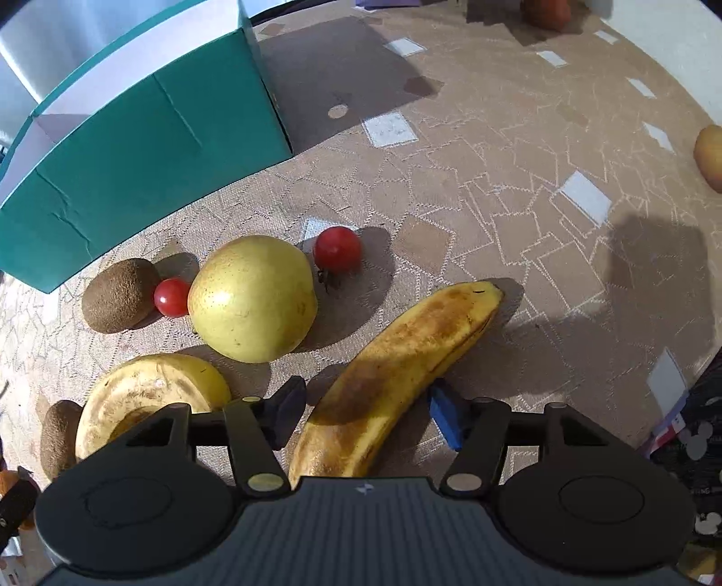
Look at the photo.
(1) Out of the spot at pixel <210, 335> and the spot at pixel <113, 185>, which one is the farther away? Tell me briefly.
Solution: I think the spot at pixel <113, 185>.
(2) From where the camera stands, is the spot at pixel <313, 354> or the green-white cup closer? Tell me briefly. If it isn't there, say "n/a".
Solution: n/a
(3) Of the two, the spot at pixel <447, 258> and the spotted banana, which is closest to the camera? Tell me briefly. If it isn't there, say "n/a".
Solution: The spotted banana is the nearer one.
